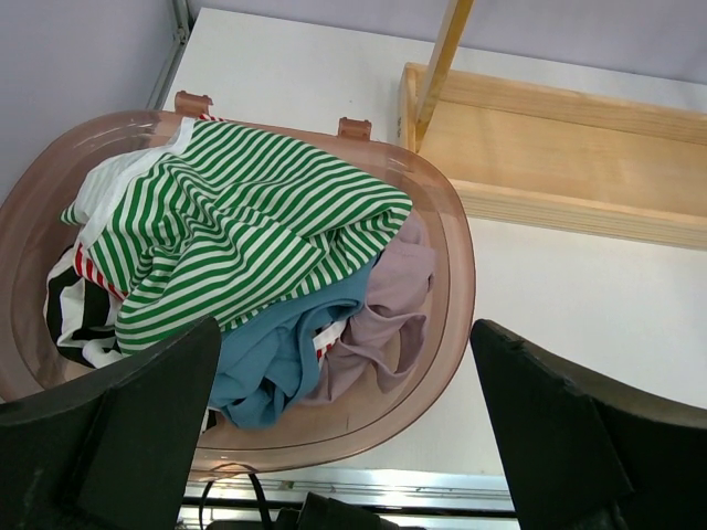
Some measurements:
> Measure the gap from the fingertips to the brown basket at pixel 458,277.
The brown basket at pixel 458,277 is 28.8 cm away.
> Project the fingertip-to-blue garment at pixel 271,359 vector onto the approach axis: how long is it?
Around 8.5 cm to go.
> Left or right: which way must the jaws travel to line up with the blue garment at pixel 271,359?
It's left for the blue garment at pixel 271,359.
